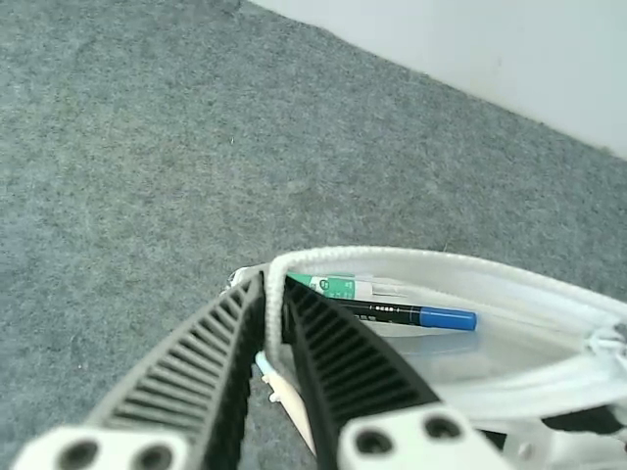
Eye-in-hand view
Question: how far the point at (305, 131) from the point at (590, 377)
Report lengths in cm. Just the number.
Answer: 30

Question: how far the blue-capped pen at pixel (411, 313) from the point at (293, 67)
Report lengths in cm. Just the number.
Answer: 33

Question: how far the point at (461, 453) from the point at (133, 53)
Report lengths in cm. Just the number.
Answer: 43

